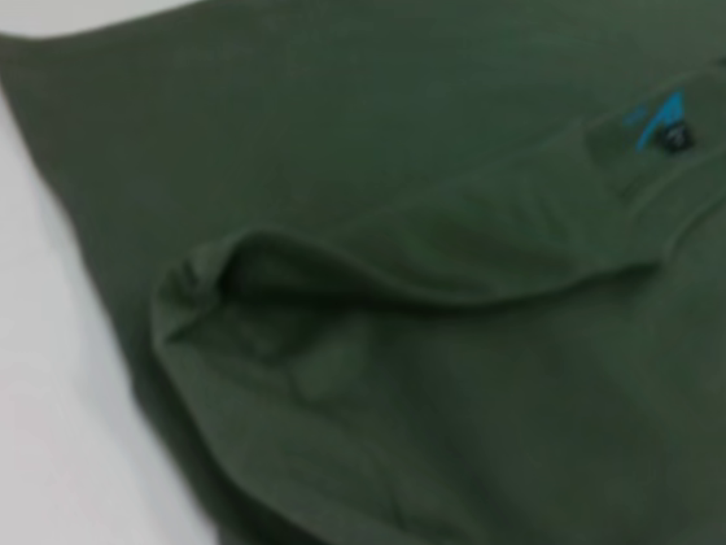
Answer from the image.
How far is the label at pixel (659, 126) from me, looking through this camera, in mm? 381 millimetres.
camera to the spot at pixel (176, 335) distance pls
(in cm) 28.9 centimetres.
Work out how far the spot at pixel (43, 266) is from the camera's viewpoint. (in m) 0.312 metres.
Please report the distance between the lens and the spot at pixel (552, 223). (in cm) 33.6 centimetres.
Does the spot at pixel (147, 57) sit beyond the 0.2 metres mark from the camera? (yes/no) Yes.
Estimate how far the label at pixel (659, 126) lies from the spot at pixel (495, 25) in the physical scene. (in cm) 11.4 centimetres.
